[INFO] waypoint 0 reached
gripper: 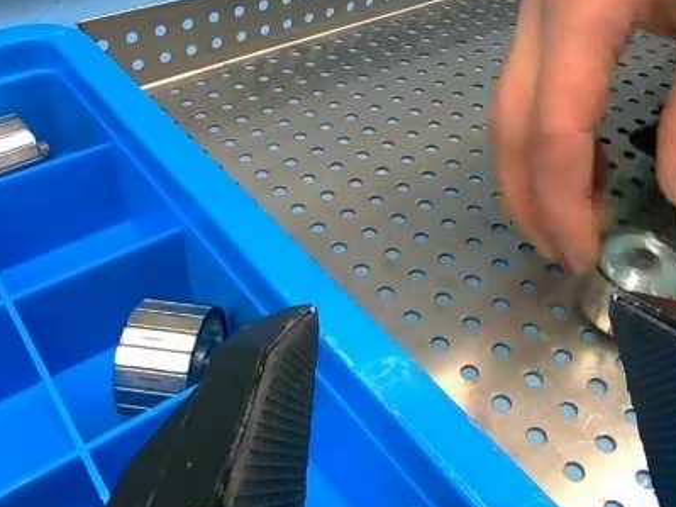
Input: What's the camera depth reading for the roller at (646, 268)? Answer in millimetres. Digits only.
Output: 255
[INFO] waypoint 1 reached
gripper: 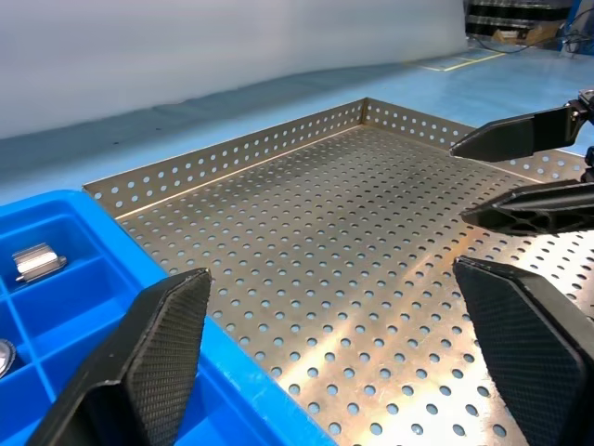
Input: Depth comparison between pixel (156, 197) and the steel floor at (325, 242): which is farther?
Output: pixel (156, 197)
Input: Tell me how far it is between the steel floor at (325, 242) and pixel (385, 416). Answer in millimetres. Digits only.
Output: 150
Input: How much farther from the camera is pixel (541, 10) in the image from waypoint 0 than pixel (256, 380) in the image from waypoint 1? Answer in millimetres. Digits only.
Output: 58
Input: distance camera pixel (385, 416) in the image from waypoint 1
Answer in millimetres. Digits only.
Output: 196
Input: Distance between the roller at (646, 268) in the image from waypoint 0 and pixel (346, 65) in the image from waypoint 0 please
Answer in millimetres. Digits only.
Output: 204
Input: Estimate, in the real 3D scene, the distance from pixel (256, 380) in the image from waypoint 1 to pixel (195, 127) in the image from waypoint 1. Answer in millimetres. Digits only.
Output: 461
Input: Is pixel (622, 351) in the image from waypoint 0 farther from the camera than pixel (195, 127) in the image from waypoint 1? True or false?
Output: False
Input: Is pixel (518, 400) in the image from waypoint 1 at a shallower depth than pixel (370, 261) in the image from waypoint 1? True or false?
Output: True
